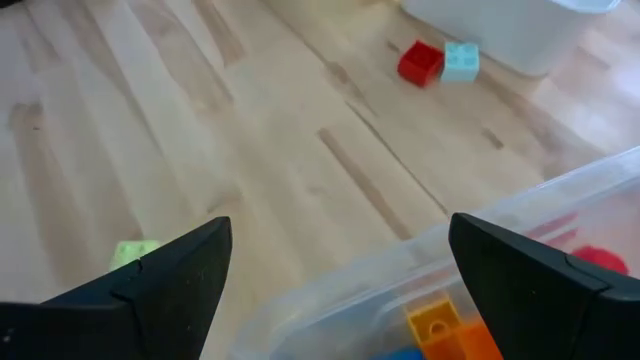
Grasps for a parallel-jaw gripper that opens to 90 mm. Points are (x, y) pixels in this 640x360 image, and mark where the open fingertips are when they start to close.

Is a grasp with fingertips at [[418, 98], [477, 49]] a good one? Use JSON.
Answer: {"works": false, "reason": "blocked"}

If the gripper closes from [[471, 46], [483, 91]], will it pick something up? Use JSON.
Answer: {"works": false, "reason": "blocked"}

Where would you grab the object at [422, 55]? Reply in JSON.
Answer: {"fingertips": [[431, 99], [432, 42]]}

